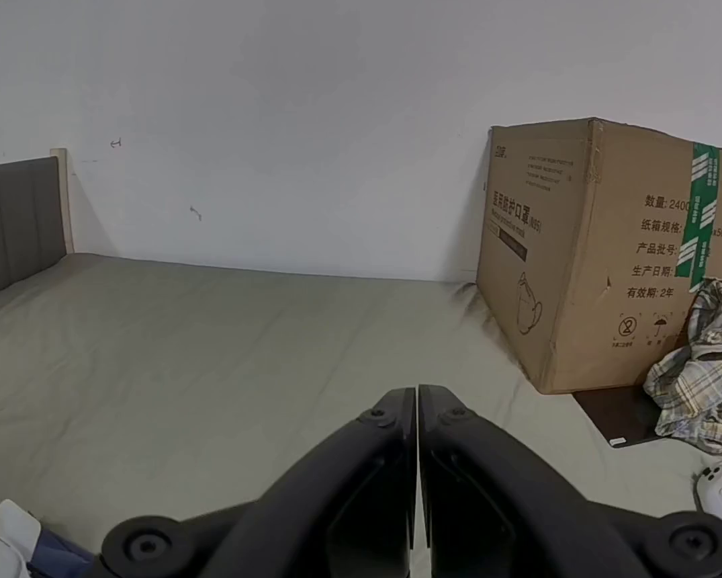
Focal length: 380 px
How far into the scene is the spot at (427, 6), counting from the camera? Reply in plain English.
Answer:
Around 35.1 inches.
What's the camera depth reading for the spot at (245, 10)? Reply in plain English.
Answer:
Roughly 36.6 inches from the viewpoint.
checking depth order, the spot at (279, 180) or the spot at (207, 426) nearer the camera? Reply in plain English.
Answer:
The closer one is the spot at (207, 426).
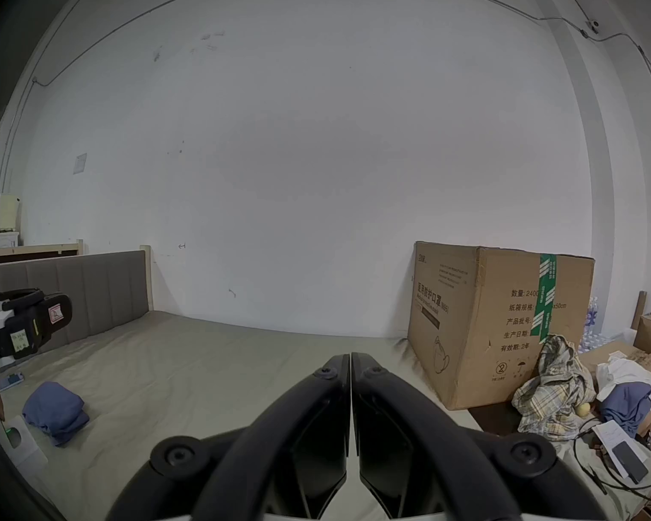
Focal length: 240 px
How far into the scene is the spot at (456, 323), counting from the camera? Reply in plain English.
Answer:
Around 24.8 inches.
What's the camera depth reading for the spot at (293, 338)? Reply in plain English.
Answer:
Roughly 44.6 inches from the viewpoint.
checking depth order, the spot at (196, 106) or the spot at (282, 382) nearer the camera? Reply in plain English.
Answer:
The closer one is the spot at (282, 382).
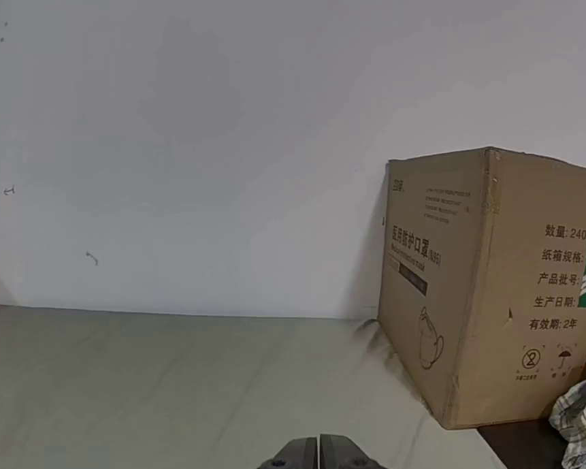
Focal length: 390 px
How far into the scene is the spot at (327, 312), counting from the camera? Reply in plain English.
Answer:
Around 47.1 inches.
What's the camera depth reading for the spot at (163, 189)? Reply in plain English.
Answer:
Roughly 44.5 inches from the viewpoint.
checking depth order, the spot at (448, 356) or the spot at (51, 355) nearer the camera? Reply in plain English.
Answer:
The closer one is the spot at (448, 356).
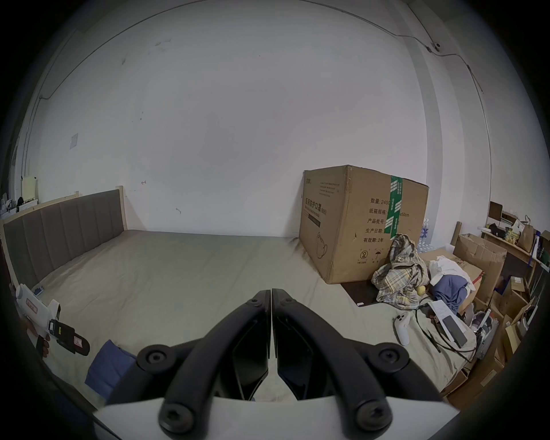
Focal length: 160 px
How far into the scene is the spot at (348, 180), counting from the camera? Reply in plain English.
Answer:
Around 21.5 inches.
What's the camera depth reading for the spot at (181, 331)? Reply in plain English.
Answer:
Roughly 13.5 inches from the viewpoint.
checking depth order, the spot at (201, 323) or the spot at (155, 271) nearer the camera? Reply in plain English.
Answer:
The closer one is the spot at (201, 323).
